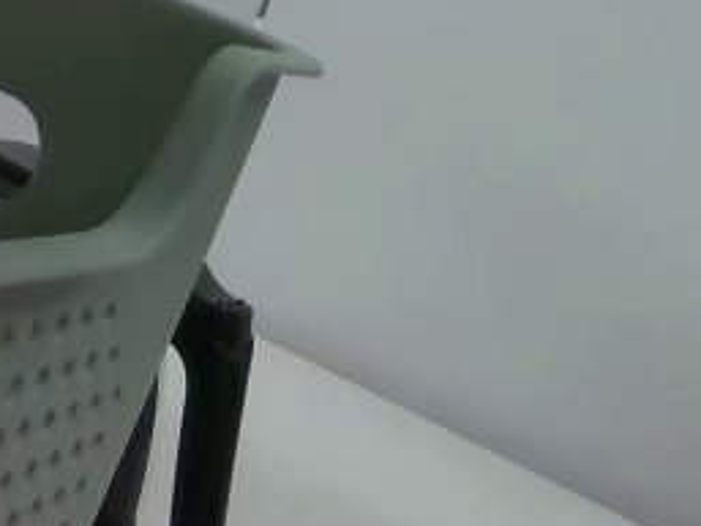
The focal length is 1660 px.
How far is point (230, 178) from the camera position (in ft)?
1.090

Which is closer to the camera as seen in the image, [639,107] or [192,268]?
[192,268]

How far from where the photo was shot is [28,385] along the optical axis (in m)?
0.284

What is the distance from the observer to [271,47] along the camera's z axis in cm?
35.8

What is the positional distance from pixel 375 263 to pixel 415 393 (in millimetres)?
77

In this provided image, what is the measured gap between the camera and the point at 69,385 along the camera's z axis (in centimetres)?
30.3

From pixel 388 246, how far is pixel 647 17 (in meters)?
0.191

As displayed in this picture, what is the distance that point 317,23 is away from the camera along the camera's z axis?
933mm

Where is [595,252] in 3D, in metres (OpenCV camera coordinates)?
(0.132, -0.006, 0.894)

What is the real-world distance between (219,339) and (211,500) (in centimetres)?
4.8

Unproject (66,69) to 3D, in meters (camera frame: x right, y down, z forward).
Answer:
(-0.067, -0.046, 0.391)

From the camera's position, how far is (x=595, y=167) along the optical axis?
2.918 ft

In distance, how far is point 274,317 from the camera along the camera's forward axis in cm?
95.9

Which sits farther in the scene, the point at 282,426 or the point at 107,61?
the point at 282,426

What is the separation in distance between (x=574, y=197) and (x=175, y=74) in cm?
53.9

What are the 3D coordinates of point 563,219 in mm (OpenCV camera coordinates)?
(115, -24, 898)

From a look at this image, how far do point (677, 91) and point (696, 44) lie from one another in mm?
26

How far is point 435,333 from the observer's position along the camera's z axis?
928 mm

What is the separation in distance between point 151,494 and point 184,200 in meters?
0.304

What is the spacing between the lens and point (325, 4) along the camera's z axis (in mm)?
930
